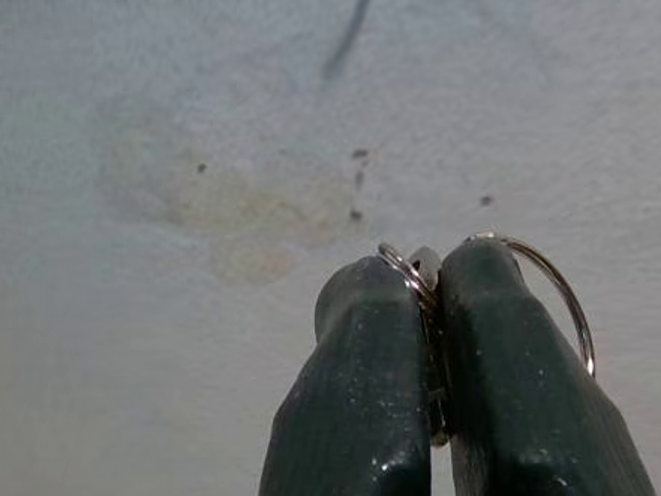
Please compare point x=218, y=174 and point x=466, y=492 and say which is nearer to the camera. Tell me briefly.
Going with point x=466, y=492.
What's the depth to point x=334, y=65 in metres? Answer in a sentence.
It's about 0.204 meters away.
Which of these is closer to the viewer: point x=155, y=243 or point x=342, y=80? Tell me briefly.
Point x=342, y=80, by the look of it.
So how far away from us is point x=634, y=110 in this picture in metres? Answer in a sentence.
I'd say 0.185 meters.
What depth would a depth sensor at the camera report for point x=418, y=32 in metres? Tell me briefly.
0.192 meters, roughly.
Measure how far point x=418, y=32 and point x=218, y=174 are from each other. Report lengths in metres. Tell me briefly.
Looks like 0.092 meters.
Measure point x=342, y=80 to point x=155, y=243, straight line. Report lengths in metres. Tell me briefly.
Close to 0.107 meters.
